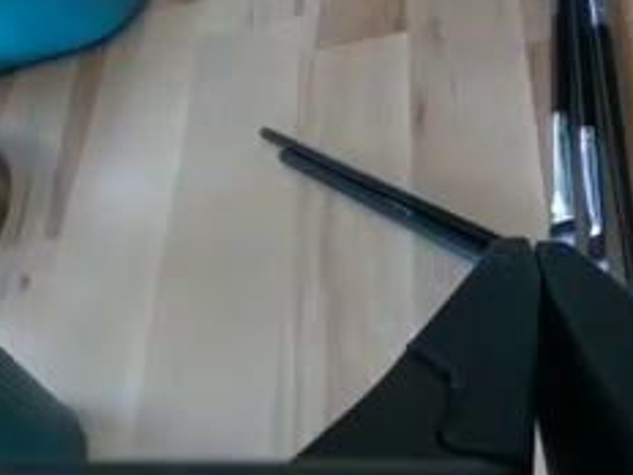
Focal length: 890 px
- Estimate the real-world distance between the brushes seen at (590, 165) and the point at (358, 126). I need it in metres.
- Roughly 0.087 m in a straight line.
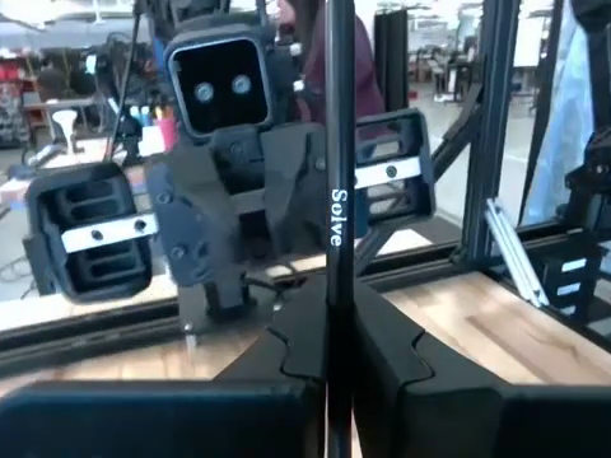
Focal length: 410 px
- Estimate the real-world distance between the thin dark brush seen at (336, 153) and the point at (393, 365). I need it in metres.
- Roughly 0.042 m in a straight line.
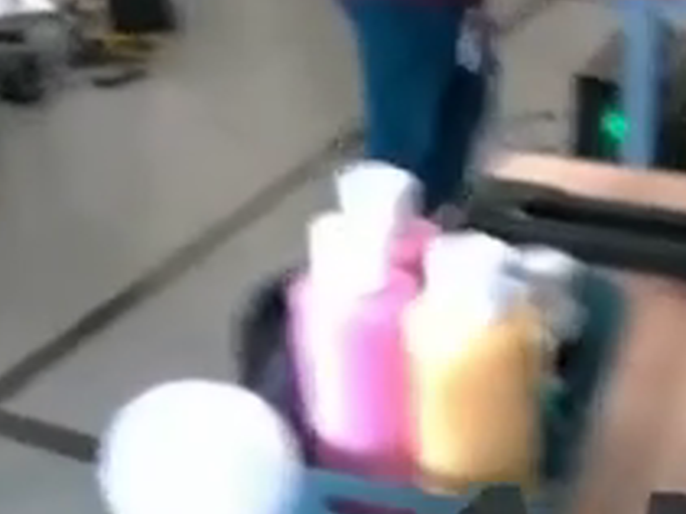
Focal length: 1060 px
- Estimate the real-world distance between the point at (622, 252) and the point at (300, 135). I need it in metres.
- Roughly 2.851 m in a straight line.
